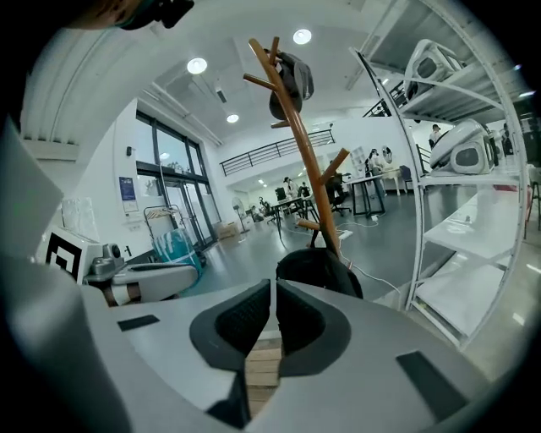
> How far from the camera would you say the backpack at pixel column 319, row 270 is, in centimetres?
29.2cm
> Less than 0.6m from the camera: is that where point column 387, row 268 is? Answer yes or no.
no
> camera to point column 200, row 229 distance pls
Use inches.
150.3in
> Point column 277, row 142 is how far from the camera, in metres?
5.310m
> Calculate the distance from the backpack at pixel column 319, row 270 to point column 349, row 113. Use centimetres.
724.1cm
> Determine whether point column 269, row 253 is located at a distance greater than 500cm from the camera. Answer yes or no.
no
